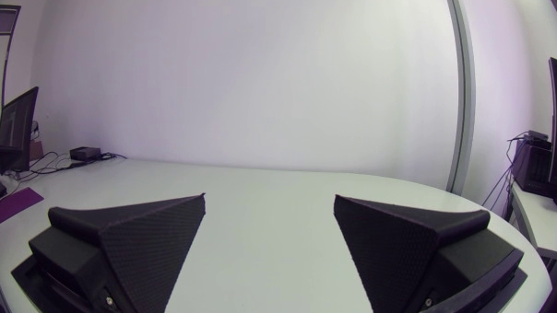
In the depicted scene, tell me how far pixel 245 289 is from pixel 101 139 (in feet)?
3.946

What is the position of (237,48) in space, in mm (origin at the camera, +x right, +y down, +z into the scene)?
(-156, -413, 717)

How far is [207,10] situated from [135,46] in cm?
42.1

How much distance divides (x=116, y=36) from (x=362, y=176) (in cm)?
138.1

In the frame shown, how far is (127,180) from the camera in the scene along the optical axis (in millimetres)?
610

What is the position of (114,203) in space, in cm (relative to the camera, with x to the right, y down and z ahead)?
(-44.8, 13.8, 43.9)

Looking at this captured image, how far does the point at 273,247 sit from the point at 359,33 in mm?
763

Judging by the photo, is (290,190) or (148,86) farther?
(148,86)

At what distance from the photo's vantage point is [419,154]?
29.41 inches

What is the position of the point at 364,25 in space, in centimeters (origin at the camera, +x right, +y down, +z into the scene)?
(33.6, -49.8, 64.1)

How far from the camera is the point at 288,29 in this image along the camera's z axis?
2.231ft

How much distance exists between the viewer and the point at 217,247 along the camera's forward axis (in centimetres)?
34.5

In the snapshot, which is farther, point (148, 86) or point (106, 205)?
point (148, 86)

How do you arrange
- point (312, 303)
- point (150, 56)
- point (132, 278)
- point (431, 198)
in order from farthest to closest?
point (150, 56) → point (431, 198) → point (312, 303) → point (132, 278)

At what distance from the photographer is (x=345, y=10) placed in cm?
63.3

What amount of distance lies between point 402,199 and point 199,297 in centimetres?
56.3

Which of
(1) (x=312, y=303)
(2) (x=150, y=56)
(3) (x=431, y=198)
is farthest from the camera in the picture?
(2) (x=150, y=56)

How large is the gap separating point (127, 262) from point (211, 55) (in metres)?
0.841

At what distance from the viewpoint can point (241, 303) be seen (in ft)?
0.741

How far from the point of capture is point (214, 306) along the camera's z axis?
21.5cm

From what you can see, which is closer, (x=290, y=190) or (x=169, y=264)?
(x=169, y=264)

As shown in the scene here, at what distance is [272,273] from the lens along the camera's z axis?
288 millimetres

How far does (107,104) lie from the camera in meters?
0.837
